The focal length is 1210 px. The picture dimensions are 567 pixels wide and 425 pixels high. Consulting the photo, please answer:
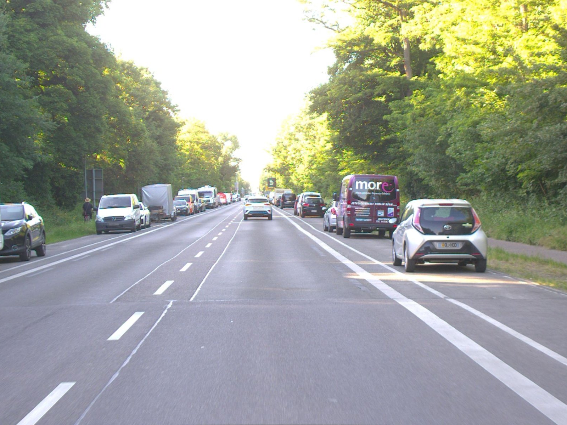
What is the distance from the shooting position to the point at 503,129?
142 ft

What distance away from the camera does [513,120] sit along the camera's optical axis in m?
39.5

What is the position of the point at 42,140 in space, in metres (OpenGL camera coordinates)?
(-12.52, 3.74, -62.93)

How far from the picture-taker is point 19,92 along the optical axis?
6417 centimetres

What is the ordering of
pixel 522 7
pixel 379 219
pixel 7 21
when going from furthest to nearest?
1. pixel 7 21
2. pixel 522 7
3. pixel 379 219

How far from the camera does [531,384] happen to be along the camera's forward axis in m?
9.87

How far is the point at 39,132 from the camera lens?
64450 millimetres

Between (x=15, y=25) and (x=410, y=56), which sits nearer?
(x=15, y=25)

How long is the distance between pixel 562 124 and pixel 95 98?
142 feet

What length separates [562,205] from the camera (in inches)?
1674

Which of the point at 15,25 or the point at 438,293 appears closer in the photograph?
the point at 438,293

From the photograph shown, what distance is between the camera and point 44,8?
72.6 m

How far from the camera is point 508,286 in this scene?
2047 centimetres

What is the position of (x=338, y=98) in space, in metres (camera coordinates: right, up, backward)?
(3.52, 7.29, -77.97)

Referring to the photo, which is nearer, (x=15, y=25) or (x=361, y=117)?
(x=15, y=25)

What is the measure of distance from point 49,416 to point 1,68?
56.0m

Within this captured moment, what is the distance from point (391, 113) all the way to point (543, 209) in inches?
1380

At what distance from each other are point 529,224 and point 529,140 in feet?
17.8

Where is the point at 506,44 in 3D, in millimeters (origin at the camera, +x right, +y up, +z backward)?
(8827, 6620, -48028)

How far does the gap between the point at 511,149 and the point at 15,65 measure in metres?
31.8

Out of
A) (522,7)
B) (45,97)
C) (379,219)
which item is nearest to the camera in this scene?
(379,219)

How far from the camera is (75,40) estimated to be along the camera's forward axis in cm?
7303

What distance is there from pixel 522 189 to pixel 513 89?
8119 mm
